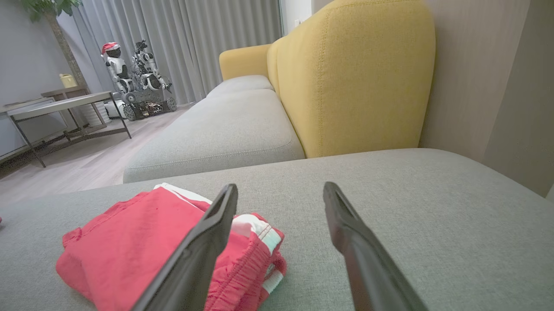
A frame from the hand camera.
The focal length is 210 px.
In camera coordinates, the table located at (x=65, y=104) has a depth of 1.66 m.
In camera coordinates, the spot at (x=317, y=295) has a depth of 0.19 m.
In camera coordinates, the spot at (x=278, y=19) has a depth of 3.18 m.
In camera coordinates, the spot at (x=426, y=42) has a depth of 0.46 m.
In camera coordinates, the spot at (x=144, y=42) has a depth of 2.93 m.
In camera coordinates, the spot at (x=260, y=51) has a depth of 2.55 m.
